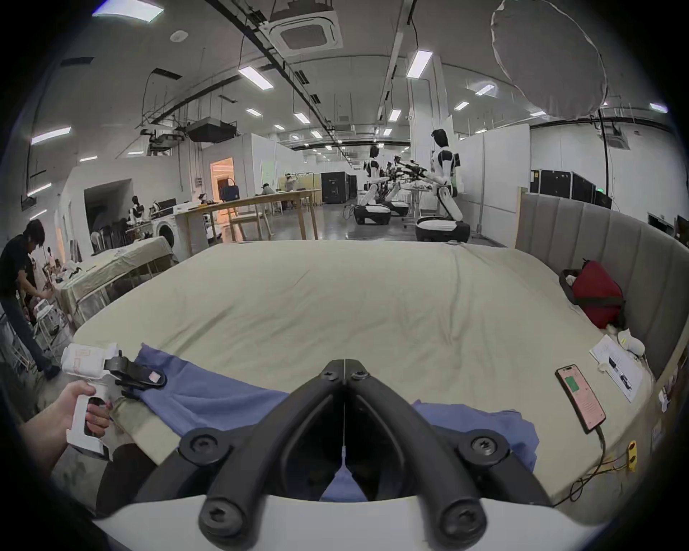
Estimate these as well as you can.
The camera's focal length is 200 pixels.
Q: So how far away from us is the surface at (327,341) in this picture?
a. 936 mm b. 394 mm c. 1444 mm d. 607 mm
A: b. 394 mm
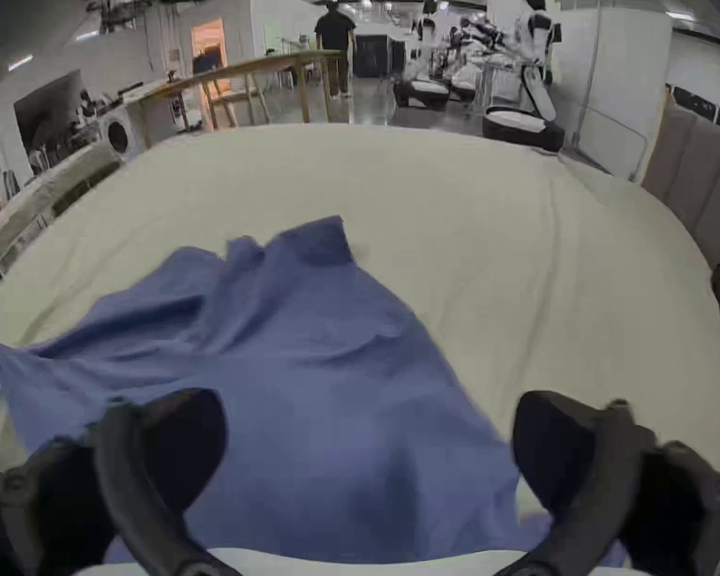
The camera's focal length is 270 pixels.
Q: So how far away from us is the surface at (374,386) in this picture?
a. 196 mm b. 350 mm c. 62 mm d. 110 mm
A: a. 196 mm
